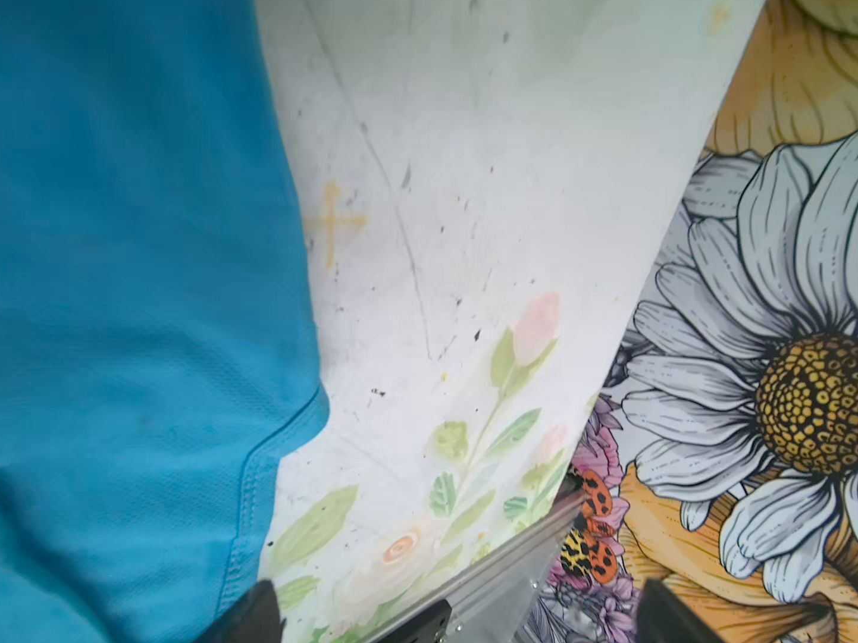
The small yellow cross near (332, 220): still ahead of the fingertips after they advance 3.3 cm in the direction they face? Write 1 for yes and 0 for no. 1
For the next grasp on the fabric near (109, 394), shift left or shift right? Left.
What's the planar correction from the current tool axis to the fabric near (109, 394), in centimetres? Left: 9.6 cm / up: 3.3 cm.
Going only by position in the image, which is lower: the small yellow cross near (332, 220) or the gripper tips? The gripper tips.
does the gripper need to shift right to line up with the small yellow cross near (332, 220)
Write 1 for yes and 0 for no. 0
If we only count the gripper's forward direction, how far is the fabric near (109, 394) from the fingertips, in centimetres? 3.6 cm.
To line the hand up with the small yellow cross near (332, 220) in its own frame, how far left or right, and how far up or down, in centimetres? Left: 4.0 cm / up: 7.0 cm.
